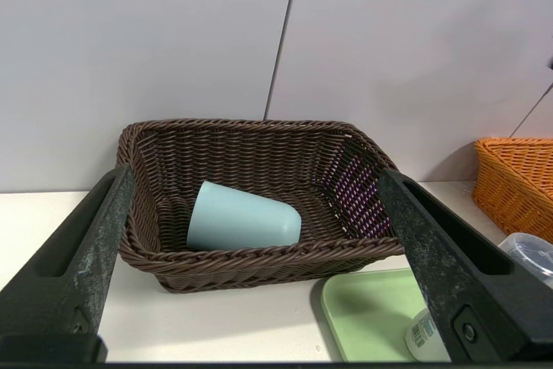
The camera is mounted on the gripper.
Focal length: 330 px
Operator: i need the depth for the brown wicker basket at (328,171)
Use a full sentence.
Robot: The estimated depth of the brown wicker basket at (328,171) from the camera is 44.8 centimetres.
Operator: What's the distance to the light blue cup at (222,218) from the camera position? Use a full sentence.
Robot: The camera sees the light blue cup at (222,218) at a depth of 31.1 centimetres.
